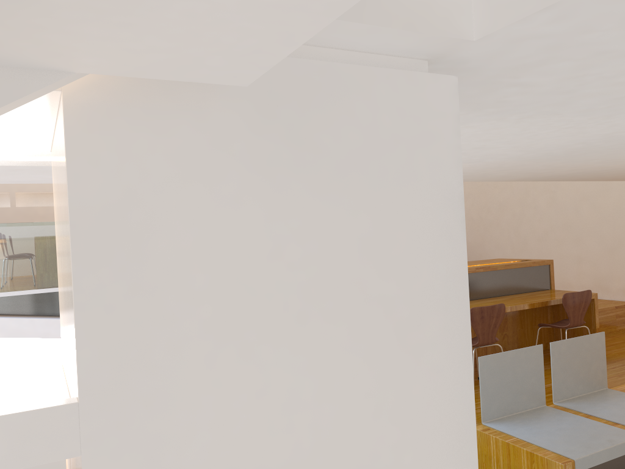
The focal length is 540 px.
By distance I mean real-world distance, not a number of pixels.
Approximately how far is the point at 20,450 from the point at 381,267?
403mm

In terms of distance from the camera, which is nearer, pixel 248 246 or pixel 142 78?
pixel 142 78

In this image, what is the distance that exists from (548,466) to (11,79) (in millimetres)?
2469

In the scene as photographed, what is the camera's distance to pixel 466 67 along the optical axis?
764mm

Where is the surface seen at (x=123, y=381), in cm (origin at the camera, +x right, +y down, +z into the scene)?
(-18, 14, 50)

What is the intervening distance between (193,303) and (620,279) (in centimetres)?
718

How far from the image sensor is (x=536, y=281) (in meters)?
5.64

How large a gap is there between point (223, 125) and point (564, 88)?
65 cm

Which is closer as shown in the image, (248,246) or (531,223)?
(248,246)

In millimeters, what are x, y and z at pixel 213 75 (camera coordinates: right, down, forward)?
(-87, -140, 477)

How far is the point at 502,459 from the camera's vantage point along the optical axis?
2.50 meters

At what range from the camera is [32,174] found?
5.37 ft

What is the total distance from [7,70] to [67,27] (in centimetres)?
11

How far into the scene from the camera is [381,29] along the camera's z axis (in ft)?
1.97

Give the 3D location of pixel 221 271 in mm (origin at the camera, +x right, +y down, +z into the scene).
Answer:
(-93, 38, 551)

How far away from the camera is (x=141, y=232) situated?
516 mm

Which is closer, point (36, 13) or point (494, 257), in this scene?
point (36, 13)

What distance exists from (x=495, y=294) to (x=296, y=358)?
203 inches

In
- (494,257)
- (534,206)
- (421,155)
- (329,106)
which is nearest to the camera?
(329,106)

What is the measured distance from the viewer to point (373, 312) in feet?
2.08

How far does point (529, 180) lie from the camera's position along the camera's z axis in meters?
2.89

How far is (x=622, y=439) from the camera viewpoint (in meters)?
2.40

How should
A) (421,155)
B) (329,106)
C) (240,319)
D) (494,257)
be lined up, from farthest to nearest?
(494,257), (421,155), (329,106), (240,319)
